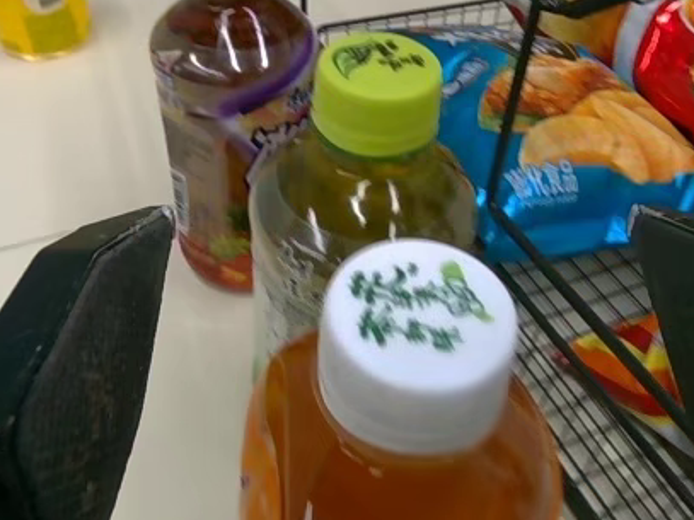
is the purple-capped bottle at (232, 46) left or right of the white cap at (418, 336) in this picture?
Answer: Left.
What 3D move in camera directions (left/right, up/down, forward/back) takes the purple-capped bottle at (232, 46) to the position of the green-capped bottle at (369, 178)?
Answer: Right 4.4 centimeters, down 4.3 centimeters, back 6.8 centimeters.
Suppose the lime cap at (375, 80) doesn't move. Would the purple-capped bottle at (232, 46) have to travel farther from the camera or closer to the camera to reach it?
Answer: Closer.
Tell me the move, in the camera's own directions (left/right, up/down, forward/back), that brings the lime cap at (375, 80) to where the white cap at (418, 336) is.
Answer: Right 0.3 centimeters, down 4.1 centimeters, back 6.4 centimeters.
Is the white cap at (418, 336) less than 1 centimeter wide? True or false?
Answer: False.
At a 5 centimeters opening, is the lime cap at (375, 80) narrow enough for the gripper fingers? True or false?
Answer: True.
